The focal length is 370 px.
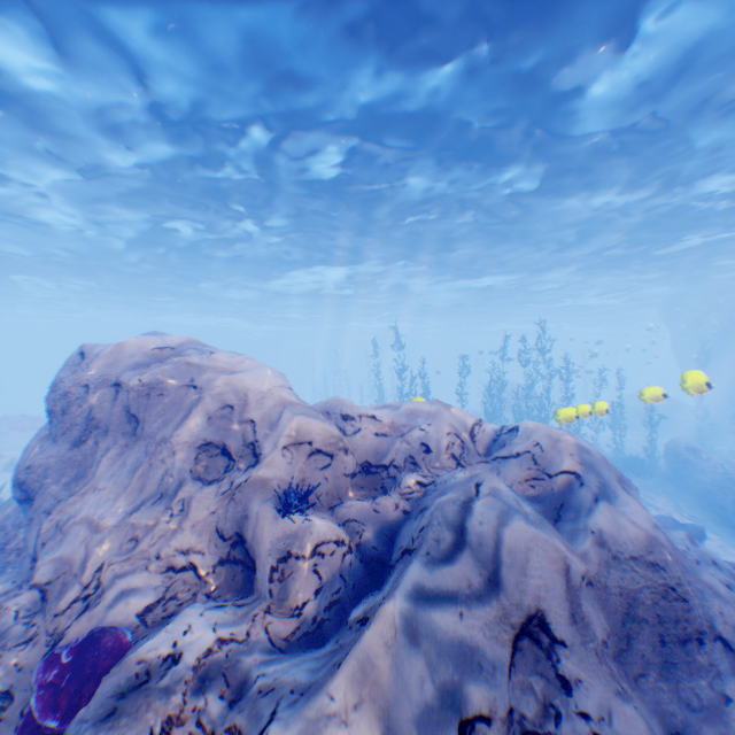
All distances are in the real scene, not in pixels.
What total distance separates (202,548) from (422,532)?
292cm

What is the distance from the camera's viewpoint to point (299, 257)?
24.8 metres

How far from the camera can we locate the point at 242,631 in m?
3.68

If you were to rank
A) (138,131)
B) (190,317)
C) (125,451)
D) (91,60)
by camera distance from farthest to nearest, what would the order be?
(190,317) > (138,131) > (91,60) > (125,451)

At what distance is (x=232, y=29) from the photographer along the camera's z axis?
8.39m

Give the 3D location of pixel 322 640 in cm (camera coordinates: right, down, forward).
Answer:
(-50, 303, 409)

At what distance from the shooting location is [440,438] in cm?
600

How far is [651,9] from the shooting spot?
308 inches

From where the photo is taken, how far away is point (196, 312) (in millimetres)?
48375

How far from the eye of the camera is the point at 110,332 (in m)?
74.0

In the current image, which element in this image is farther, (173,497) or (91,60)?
(91,60)

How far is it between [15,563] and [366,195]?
15.9 meters

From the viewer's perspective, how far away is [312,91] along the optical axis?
33.4 feet

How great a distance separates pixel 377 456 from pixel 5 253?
105 ft

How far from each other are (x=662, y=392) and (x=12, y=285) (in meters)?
48.0

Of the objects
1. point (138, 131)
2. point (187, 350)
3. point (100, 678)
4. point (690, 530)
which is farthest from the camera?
point (138, 131)

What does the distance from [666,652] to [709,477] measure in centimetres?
1770

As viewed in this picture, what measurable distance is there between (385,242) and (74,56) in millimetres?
15181

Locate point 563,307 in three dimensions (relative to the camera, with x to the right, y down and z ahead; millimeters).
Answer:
(21895, -6742, 41094)

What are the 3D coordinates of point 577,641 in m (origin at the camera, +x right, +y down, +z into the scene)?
(1.87, 2.44, 3.27)

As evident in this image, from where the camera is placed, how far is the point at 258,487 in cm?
485

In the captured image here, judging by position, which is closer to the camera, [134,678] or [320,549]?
[134,678]

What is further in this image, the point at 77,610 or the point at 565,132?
the point at 565,132
